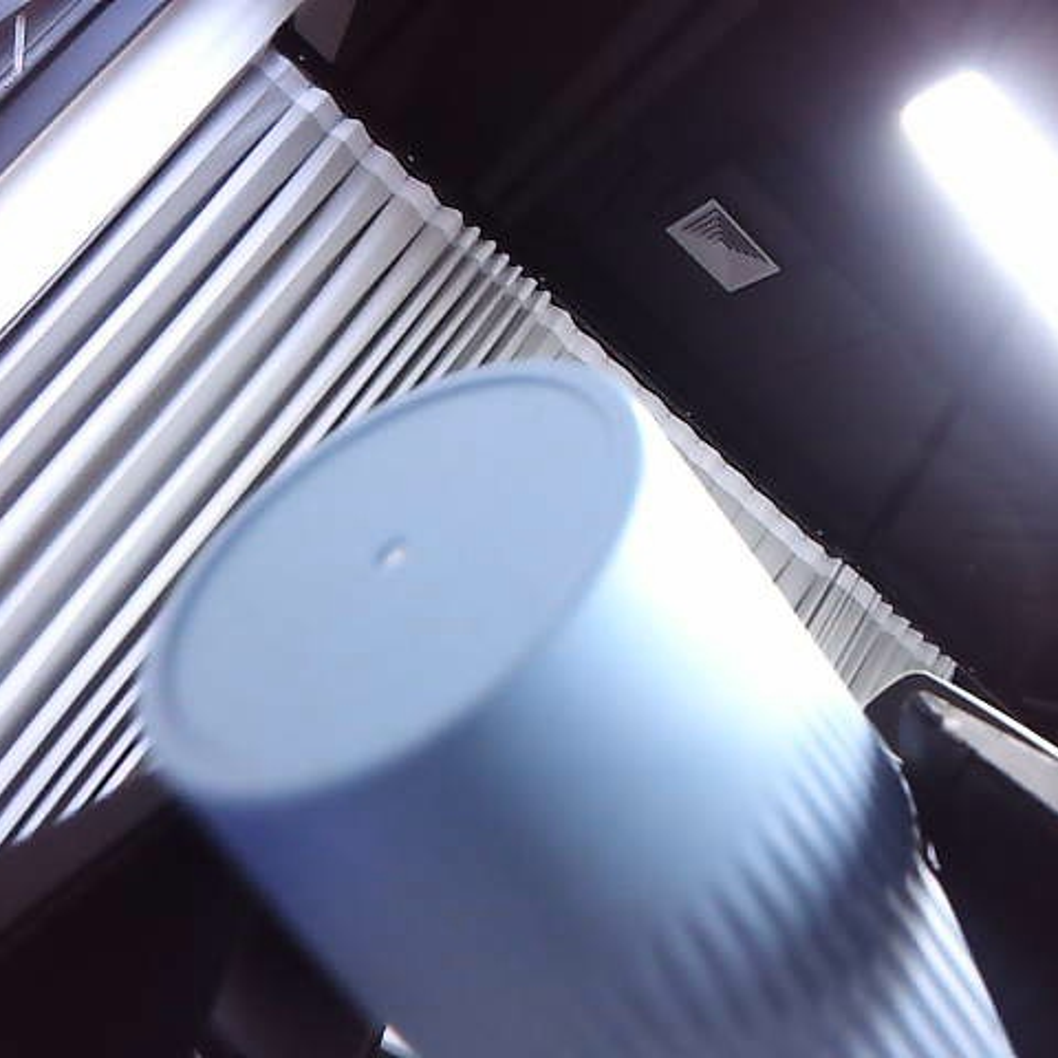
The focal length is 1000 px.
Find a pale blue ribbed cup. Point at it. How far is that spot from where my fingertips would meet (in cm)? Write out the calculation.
Where the fingertips would meet: pixel (597, 732), depth ≈ 13.3 cm
Pale blue ribbed cup: pixel (452, 664), depth ≈ 8.8 cm
Ahead = object depth − fingertip depth = 8.8 − 13.3 = -4.5 cm
Right of the fingertips ≈ -1.3 cm
Down from the fingertips ≈ -1.5 cm
Total distance = √(ahead² + right² + down²) = √((-4.5)² + (-1.3)² + (-1.5)²) = 4.9 cm
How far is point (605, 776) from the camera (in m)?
0.09
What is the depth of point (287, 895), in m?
0.09
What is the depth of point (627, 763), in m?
0.09
